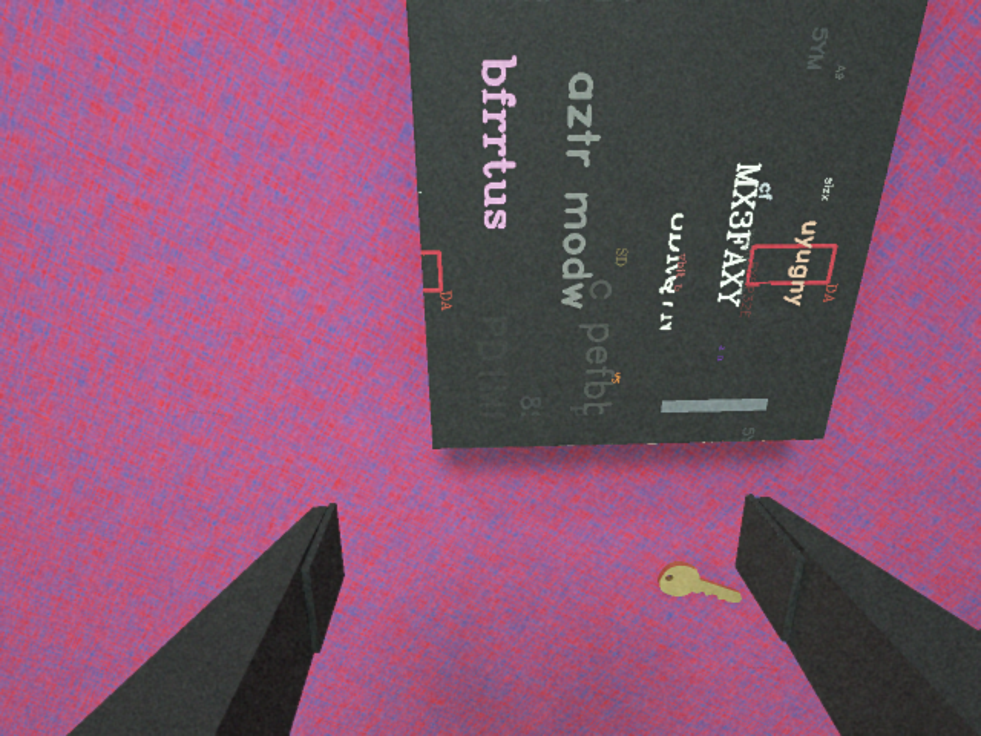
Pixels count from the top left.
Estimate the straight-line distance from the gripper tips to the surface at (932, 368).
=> 23.5 centimetres
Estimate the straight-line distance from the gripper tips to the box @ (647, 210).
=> 13.0 centimetres
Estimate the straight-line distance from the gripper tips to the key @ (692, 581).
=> 22.2 centimetres
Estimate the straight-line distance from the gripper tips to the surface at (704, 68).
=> 15.3 centimetres
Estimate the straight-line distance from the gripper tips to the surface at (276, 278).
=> 16.9 centimetres
